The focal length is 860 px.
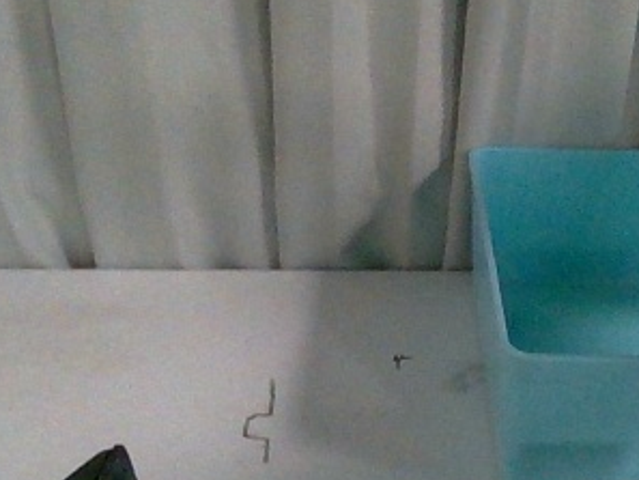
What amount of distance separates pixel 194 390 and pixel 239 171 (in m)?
0.16

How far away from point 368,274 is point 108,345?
0.19 m

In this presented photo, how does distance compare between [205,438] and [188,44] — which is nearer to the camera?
[205,438]

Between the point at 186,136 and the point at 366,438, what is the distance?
238 mm

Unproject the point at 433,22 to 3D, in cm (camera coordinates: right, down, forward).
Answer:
(7.1, -13.3, 52.9)

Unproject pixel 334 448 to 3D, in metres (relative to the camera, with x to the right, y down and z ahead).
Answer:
(0.009, 0.116, 0.473)

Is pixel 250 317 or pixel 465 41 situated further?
pixel 250 317

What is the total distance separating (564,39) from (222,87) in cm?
21.8

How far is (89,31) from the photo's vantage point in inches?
21.35

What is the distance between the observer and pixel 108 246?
634 mm

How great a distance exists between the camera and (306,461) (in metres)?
0.47

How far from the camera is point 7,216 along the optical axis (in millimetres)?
617

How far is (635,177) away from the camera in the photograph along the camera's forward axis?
56.8cm

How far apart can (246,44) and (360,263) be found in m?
0.18

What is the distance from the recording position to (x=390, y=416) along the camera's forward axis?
19.43 inches

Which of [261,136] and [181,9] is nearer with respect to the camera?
[181,9]

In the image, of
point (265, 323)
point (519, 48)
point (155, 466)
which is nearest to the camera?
point (155, 466)

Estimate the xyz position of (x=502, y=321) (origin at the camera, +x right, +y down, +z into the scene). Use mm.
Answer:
(85, 38, 393)

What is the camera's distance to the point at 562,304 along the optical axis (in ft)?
1.92

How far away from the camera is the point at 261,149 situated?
0.59 m

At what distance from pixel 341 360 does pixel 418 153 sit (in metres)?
0.15

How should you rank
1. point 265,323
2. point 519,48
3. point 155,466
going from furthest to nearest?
point 265,323 → point 519,48 → point 155,466

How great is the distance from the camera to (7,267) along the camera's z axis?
0.65 metres
